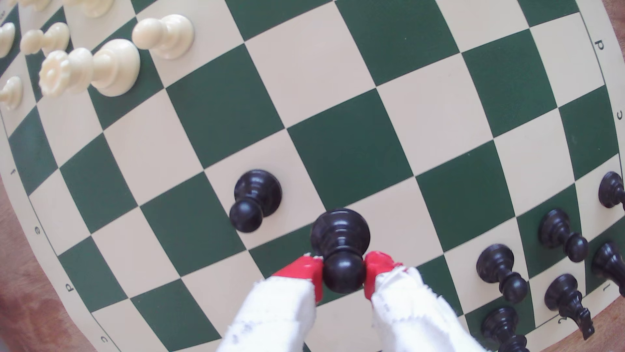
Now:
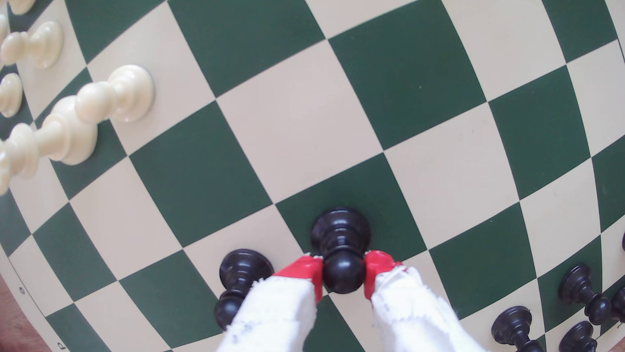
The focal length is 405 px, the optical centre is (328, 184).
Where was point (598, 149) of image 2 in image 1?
[565, 101]
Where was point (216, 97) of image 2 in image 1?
[244, 40]
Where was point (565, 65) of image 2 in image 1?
[528, 28]
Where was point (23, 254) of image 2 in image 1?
[45, 190]
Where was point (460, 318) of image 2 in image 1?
[446, 249]
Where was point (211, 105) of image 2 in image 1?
[240, 47]
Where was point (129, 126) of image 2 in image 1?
[169, 62]
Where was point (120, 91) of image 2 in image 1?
[169, 30]
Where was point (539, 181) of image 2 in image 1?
[510, 123]
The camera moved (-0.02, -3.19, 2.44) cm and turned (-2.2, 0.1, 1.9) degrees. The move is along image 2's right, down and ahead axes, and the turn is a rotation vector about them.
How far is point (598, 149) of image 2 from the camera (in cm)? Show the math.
Same point in image 1: (565, 101)
Lens distortion: too large to triangulate
Depth ~ 11.8 cm
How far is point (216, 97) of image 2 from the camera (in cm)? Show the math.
Same point in image 1: (244, 40)
Lens distortion: too large to triangulate
Depth ~ 11.3 cm
